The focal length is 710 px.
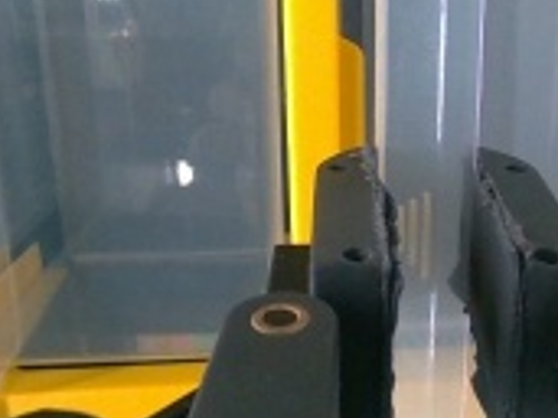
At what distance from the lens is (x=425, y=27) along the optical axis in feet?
0.286

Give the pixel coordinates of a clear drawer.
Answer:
[435,99]

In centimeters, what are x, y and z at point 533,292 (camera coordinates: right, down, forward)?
(2.8, 0.9, 7.5)

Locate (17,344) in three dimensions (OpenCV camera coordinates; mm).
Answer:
(-66, 34, 191)

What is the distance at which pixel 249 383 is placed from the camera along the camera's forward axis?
0.064 meters

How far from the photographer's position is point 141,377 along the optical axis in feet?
0.595

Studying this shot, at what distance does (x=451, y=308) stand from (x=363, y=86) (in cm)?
7.4

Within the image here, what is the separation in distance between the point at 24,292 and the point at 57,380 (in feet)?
0.101

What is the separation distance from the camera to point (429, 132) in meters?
0.092

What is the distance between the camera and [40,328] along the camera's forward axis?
0.204 m

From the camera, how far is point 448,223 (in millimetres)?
96

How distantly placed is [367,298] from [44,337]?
0.149 m

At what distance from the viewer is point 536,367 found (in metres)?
0.078

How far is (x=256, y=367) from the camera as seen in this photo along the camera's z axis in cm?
6.6
